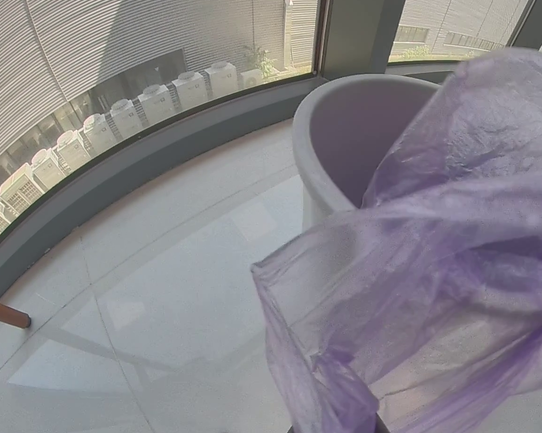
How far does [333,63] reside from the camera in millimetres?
537

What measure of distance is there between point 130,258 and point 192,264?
11.1cm

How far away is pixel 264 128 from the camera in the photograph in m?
0.545

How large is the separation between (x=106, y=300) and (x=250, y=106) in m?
0.438

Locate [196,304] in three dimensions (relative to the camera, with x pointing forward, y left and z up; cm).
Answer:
(32.0, 10.5, -11.5)

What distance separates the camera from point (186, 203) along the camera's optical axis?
430 millimetres

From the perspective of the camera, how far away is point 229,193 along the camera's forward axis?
435mm

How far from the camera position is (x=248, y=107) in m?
0.511

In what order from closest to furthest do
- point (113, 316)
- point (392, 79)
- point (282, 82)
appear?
point (392, 79) → point (113, 316) → point (282, 82)

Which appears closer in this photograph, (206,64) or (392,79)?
(392,79)

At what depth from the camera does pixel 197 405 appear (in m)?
0.242

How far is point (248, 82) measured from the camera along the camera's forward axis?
0.548m

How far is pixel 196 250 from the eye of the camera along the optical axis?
0.371 meters

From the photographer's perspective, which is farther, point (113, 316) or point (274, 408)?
point (113, 316)

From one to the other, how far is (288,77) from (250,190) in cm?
34.1

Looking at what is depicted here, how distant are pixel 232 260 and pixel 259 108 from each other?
0.327 meters

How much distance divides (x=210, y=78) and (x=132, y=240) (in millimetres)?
353

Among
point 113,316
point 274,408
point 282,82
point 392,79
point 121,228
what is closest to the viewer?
point 392,79

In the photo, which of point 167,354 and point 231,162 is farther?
point 231,162

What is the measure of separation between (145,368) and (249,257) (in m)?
0.209

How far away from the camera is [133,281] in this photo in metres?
0.350

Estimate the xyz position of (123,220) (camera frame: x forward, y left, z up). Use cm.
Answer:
(42.2, 26.3, 0.3)

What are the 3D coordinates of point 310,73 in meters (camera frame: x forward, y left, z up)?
(0.597, -0.084, 0.372)
